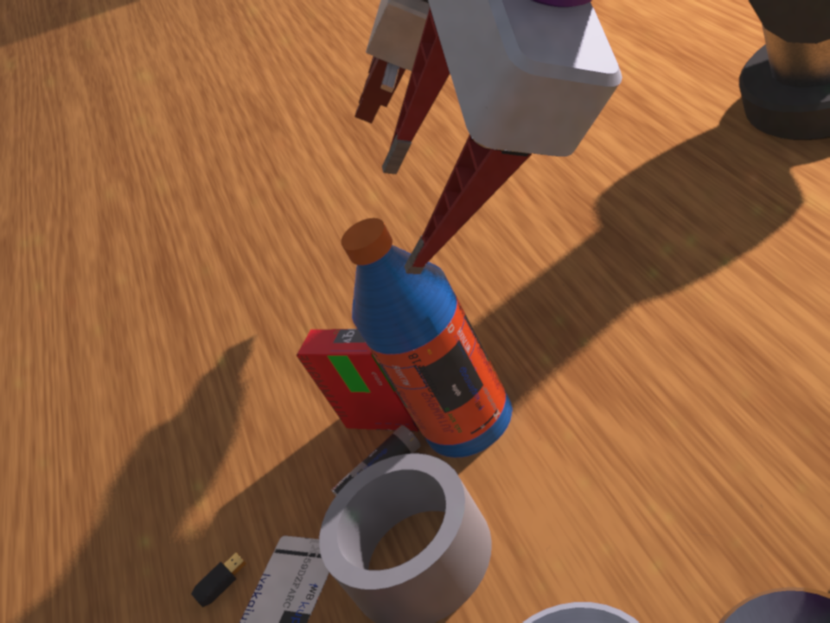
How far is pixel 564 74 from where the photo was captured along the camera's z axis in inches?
15.13

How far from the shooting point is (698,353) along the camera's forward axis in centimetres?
68.5

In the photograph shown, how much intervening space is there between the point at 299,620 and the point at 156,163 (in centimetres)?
79.1

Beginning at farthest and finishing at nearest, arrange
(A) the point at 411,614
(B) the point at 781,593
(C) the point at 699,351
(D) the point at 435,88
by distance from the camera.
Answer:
(C) the point at 699,351 → (A) the point at 411,614 → (D) the point at 435,88 → (B) the point at 781,593

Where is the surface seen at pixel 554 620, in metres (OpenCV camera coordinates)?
(0.071, 0.157, 0.501)

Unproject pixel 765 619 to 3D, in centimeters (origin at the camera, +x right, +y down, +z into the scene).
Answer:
(14.9, 13.1, 41.8)

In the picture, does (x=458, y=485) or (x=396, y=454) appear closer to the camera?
(x=458, y=485)

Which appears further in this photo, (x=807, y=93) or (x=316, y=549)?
(x=807, y=93)

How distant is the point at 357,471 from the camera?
70.6cm

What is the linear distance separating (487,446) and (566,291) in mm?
158

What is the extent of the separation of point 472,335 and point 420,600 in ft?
0.582

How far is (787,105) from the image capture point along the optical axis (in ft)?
2.579

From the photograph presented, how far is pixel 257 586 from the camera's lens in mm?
694

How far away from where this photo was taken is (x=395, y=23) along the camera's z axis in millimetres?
709

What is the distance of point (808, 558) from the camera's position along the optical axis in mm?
547

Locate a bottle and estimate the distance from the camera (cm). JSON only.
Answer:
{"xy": [424, 345], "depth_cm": 63.4}

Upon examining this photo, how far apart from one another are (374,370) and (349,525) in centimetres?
11.1

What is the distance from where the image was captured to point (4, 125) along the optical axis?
1647 mm

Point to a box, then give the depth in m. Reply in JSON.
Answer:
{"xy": [353, 381], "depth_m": 0.720}
